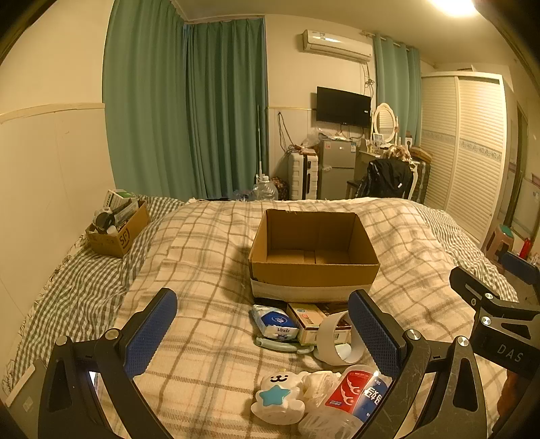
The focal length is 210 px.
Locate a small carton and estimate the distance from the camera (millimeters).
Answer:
(309,321), 266 millimeters

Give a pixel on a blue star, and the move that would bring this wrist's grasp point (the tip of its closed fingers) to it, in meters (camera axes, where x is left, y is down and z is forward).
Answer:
(277, 398), offset (-0.014, 0.115, 0.010)

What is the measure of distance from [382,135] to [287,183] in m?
1.412

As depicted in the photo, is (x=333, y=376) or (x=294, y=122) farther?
(x=294, y=122)

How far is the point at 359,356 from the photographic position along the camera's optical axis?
22.5 centimetres

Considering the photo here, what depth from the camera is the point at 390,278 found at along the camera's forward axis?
0.366 meters

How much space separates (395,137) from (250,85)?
1943 mm

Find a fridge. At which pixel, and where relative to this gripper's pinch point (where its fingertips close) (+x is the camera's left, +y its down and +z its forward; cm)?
(334, 169), offset (-77.2, -69.3, 191.7)

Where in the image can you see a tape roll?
(334, 341)

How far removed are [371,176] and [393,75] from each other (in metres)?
1.871

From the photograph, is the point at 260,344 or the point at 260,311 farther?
the point at 260,311

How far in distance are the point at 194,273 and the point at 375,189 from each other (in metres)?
1.533

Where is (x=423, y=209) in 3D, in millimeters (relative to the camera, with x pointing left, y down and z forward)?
(-549, -74, 545)

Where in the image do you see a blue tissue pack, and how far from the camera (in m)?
(275, 321), 0.270 m

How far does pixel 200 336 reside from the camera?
0.231m

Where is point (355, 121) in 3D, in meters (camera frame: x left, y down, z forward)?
(-1.146, -1.337, 2.095)

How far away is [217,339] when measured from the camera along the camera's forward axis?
235mm

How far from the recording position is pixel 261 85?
1.940 m

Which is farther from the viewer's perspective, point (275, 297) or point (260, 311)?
point (275, 297)

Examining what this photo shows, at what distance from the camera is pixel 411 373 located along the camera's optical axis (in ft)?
0.137

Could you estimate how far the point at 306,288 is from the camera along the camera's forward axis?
32.5 centimetres

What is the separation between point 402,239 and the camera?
43.2 centimetres

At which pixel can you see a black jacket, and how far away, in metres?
(385,179), 1.350 metres
